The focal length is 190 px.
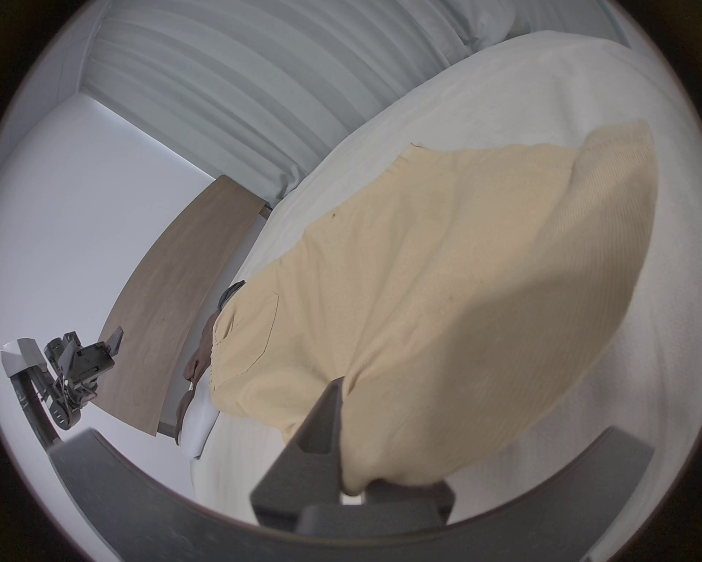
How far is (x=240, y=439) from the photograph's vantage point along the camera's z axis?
0.560 ft

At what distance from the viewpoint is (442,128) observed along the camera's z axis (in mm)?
200

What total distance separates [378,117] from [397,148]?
0.590 meters

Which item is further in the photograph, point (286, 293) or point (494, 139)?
point (286, 293)

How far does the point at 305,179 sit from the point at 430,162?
1.013 metres

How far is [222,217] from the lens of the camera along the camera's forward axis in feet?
3.276

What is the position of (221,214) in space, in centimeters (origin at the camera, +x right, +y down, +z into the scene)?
(-79.5, -42.2, 99.9)

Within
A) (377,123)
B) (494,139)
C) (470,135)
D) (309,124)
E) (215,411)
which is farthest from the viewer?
(309,124)

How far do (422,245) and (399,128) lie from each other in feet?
1.243

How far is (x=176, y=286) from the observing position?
2.374 ft

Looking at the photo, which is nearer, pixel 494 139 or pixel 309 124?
pixel 494 139

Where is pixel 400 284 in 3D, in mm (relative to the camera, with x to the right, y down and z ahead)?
(30, 1, 111)

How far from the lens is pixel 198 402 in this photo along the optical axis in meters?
0.289

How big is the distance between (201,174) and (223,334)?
4.591 ft

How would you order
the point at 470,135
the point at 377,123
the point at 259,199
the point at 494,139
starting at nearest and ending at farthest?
the point at 494,139
the point at 470,135
the point at 377,123
the point at 259,199

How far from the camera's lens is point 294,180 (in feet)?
3.657

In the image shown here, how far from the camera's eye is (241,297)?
284mm

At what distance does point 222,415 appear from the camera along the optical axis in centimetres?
25.4

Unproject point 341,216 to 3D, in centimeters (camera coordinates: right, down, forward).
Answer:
(-1.1, -8.4, 23.3)

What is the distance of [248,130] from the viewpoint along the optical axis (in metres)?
0.835

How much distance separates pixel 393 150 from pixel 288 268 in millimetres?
257

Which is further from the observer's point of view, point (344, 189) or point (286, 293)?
point (344, 189)

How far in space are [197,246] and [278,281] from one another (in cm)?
97.4
